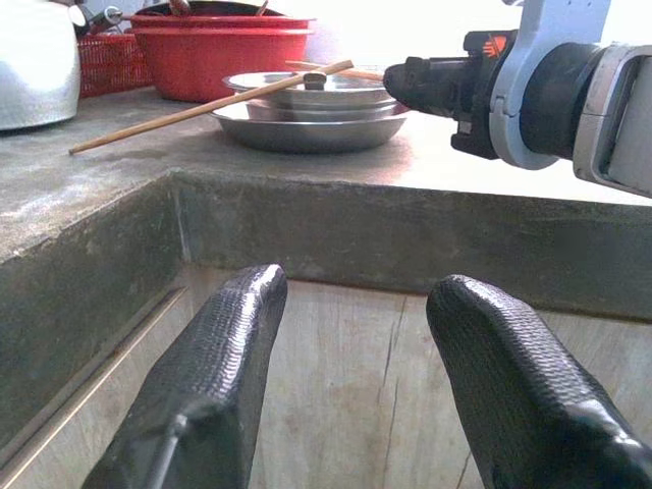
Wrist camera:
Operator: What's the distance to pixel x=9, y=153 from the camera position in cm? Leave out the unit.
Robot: 32.3
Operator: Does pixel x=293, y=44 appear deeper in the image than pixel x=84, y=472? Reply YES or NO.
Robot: YES.
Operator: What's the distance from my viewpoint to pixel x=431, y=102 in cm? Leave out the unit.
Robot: 22.4
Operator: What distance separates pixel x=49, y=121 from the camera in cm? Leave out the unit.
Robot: 39.8
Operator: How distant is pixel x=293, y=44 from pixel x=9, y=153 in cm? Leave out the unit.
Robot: 38.1
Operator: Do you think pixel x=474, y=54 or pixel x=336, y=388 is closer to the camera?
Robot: pixel x=474, y=54
